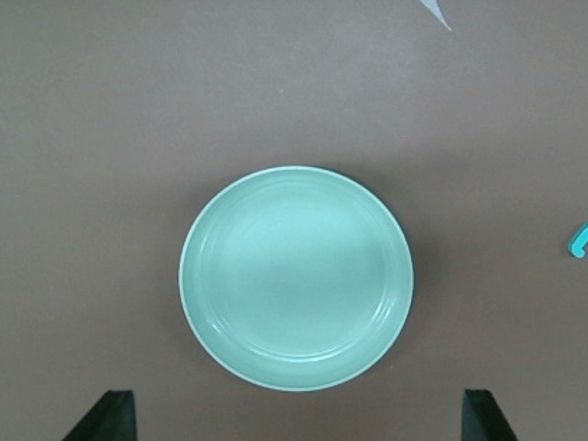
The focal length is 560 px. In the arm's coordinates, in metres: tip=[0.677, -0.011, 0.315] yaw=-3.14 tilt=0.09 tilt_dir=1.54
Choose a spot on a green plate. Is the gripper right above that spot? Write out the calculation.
Green plate: at (297, 277)
Spot straight below the gripper: (324, 200)
Error right in the picture: about -0.025 m
Error up in the picture: about -0.069 m
Picture right, in the arm's axes = (cos(yaw), sin(yaw)) = (cos(-3.14), sin(-3.14)) = (-1.000, -0.002)
Picture up, in the arm's axes = (-sin(yaw), cos(yaw)) = (0.002, -1.000)
Move = error right * picture right + error up * picture up = -0.025 * (-1.000, -0.002) + (-0.069) * (0.002, -1.000) = (0.025, 0.069) m
Goal = tip + move = (0.677, -0.011) + (0.025, 0.069) = (0.702, 0.058) m
Distance to move = sqrt(0.025^2 + 0.069^2) = 0.073 m
Lined up (within 0.02 m)? 0.073 >= 0.02, so no
